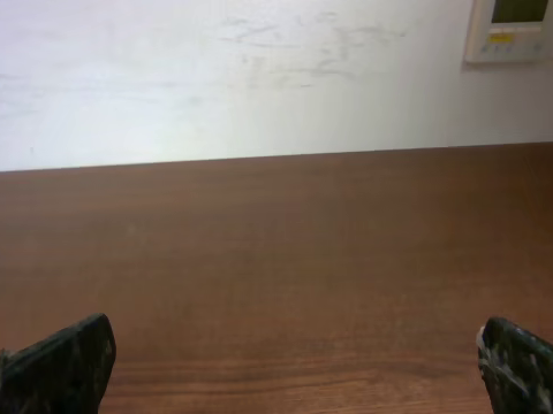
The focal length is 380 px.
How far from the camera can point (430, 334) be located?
299 mm

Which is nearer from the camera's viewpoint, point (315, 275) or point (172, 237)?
point (315, 275)

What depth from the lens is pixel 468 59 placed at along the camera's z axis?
54.9 cm

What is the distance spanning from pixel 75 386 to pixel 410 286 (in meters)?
0.316

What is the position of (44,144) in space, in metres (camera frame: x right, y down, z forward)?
(-0.368, -0.100, 0.611)

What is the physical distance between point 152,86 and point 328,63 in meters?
0.267

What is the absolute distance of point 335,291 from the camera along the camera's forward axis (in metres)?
0.348

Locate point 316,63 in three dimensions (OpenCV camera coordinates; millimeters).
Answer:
(61, -216, 558)

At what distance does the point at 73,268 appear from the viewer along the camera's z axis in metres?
0.403

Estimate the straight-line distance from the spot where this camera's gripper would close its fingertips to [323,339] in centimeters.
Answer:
22.2

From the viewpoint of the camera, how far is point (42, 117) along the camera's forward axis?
59.0 cm

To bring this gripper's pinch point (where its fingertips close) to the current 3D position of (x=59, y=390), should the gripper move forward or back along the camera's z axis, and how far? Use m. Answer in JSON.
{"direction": "back", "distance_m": 0.017}

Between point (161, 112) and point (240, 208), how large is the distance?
0.222 metres

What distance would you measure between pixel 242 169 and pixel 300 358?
1.176ft

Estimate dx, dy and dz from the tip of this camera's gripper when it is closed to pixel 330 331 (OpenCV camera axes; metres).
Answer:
(0.040, 0.069, 0.214)

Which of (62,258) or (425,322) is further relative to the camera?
(62,258)

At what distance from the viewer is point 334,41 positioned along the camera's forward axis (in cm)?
54.3

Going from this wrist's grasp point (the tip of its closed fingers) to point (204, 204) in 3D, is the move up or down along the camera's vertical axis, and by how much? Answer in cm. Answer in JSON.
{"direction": "up", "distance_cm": 3.8}

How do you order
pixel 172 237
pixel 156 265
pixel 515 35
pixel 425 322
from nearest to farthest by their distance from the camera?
pixel 425 322 < pixel 156 265 < pixel 172 237 < pixel 515 35

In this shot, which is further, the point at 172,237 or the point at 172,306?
the point at 172,237

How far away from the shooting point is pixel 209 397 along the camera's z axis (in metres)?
0.266

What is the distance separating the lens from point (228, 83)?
0.570 meters

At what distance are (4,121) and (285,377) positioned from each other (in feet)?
1.928

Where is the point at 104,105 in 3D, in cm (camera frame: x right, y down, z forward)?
(-26.1, -15.6, 58.2)

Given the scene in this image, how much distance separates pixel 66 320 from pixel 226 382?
0.165m

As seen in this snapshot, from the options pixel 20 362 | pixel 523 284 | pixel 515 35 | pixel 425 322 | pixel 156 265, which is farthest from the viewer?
pixel 515 35

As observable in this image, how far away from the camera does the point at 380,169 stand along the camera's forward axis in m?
0.569
